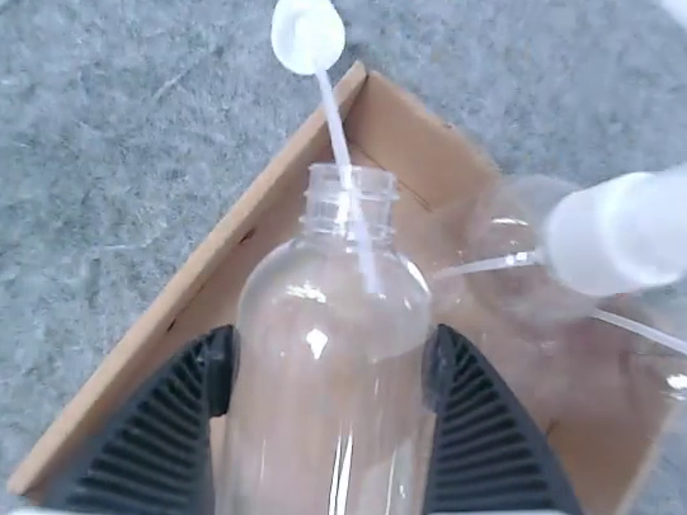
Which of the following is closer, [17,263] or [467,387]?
[467,387]

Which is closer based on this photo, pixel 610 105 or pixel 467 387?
pixel 467 387

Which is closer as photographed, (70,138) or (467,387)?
(467,387)

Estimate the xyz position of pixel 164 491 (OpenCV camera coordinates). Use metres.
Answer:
(-0.027, 0.035, 0.086)

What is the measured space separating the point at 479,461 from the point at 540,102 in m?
0.192

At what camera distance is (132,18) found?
0.221 meters

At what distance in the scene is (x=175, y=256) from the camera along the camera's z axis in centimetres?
20.9

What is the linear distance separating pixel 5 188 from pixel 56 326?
0.053 meters

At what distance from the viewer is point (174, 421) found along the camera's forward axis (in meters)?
0.099

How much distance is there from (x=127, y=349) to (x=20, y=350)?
0.063 meters

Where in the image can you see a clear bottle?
(333, 330)

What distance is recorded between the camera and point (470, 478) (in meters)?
0.091

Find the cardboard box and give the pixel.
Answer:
(179, 296)

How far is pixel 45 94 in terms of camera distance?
0.694 feet

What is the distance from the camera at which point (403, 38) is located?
23.6cm

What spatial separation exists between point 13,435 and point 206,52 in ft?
0.502

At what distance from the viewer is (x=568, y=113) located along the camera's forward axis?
0.249 m

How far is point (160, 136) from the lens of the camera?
0.214 metres

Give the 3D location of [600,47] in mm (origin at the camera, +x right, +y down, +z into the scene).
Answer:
(113, -93, 254)
